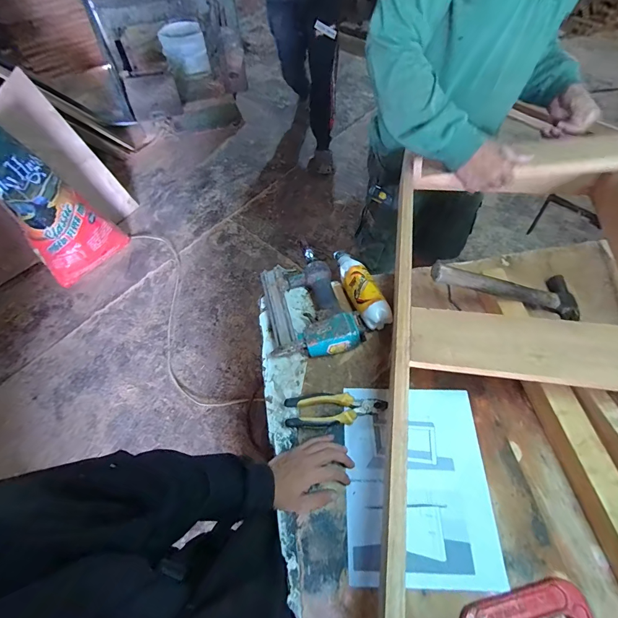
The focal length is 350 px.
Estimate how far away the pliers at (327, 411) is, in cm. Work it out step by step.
Edge pixels: (285, 406), (387, 403)
Real size across the view ≈ 17.4 cm
Size in the image = √((387 − 285)² + (406 − 403)²) = 102 px
Depth = focal length × real size ÷ size in the image = 350 × 17.4 ÷ 102 = 59.7 cm
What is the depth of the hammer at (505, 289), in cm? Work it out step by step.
Edge pixels: (431, 267), (579, 310)
Real size across the view ≈ 28.4 cm
Size in the image = √((579 − 431)² + (310 − 267)²) = 154 px
Depth = focal length × real size ÷ size in the image = 350 × 28.4 ÷ 154 = 64.5 cm
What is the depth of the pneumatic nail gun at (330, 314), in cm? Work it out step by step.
Edge pixels: (277, 267), (326, 356)
Real size across the view ≈ 19.9 cm
Size in the image = √((326 − 277)² + (356 − 267)²) = 102 px
Depth = focal length × real size ÷ size in the image = 350 × 19.9 ÷ 102 = 68.3 cm
